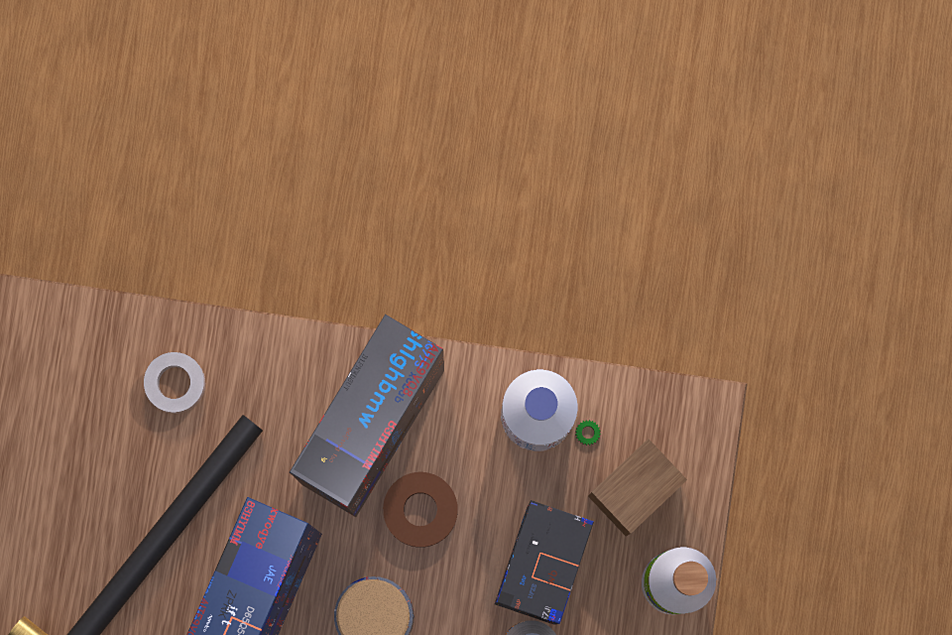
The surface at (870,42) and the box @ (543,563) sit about 1.17 meters from each other.
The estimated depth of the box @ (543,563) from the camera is 2.73 meters.
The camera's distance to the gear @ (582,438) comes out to 2.90 meters.
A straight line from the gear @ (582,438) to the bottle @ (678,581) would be 0.27 meters long.
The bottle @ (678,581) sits 2.67 meters from the camera.
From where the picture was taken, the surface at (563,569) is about 2.73 meters away.
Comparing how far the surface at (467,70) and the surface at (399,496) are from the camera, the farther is the surface at (467,70).
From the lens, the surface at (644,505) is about 2.82 meters away.
